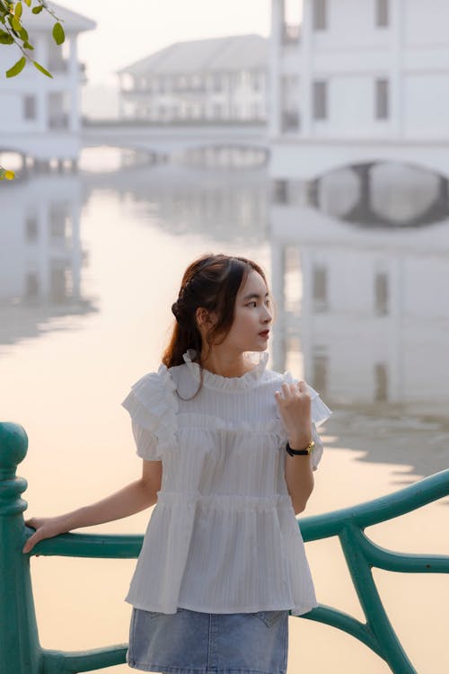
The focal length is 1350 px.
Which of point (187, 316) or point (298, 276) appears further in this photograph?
point (298, 276)

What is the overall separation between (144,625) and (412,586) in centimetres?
379

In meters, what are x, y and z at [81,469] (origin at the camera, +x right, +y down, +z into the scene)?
(-0.81, 0.75, 7.65)

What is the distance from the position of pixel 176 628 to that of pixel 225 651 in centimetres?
9

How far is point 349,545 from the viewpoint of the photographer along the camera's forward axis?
7.53 feet

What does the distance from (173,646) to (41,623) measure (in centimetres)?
334

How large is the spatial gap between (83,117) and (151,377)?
52.4 meters

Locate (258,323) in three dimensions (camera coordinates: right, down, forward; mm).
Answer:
(58, -23, 2342)

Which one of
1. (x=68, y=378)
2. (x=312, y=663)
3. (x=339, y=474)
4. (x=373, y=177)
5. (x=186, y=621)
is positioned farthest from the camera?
(x=373, y=177)

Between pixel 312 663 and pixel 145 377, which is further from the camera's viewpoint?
pixel 312 663

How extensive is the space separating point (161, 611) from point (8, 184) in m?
42.9

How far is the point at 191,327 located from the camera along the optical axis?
95.2 inches

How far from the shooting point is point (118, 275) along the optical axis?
18188 mm

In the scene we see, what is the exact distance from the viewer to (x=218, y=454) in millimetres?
2332

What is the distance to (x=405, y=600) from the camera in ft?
18.7

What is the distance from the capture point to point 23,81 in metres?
49.6

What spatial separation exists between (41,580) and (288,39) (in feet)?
103

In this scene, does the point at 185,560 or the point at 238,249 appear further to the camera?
the point at 238,249

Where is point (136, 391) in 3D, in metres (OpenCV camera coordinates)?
(-0.15, 0.09, 2.34)

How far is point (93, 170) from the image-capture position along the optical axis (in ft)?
189

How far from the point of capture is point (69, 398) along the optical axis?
389 inches

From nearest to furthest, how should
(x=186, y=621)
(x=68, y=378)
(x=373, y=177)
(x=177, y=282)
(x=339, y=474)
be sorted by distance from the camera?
(x=186, y=621) → (x=339, y=474) → (x=68, y=378) → (x=177, y=282) → (x=373, y=177)

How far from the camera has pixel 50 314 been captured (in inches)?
577
